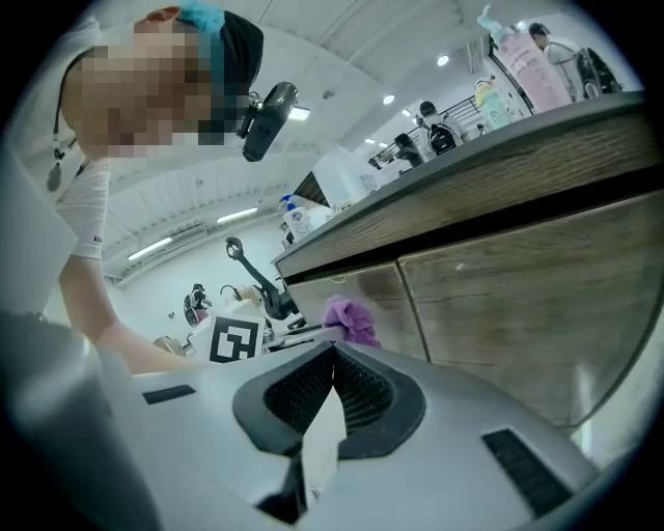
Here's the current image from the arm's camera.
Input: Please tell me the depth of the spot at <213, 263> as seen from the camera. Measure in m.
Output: About 3.924 metres from the camera.
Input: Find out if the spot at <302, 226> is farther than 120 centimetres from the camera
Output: No.
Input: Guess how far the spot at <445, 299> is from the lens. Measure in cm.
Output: Depth: 17.4 centimetres.
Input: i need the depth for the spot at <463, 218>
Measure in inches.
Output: Estimated at 4.9 inches.
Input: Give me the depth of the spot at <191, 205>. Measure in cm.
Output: Its depth is about 264.2 centimetres.
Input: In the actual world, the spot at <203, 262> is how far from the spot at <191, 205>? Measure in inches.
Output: I'd say 70.1 inches.
